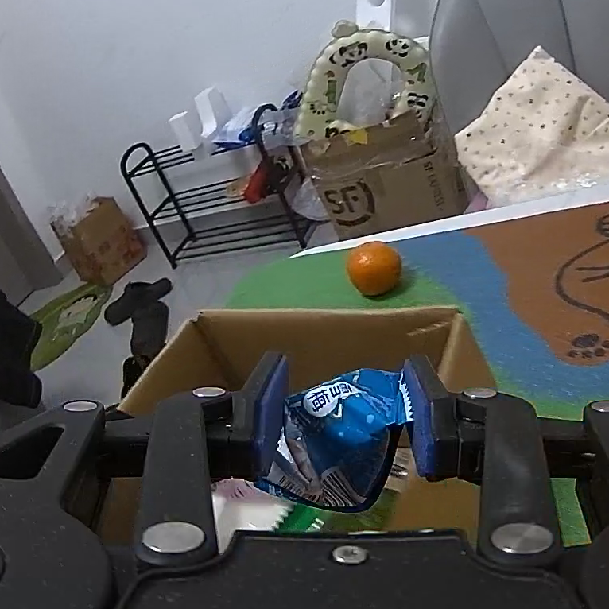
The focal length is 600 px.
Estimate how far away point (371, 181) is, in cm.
176.8
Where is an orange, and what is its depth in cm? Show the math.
Pixel: (374, 265)
Edges: (347, 269), (401, 269)
Span in pixels = 401 - 347 = 54 px
True span ≈ 4.1 cm
Depth = focal length * true span / span in pixels = 600 * 4.1 / 54 = 45.6 cm
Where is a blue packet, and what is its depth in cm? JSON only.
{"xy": [339, 434], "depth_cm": 12.6}
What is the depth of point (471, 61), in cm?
95.2
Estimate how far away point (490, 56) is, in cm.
95.4
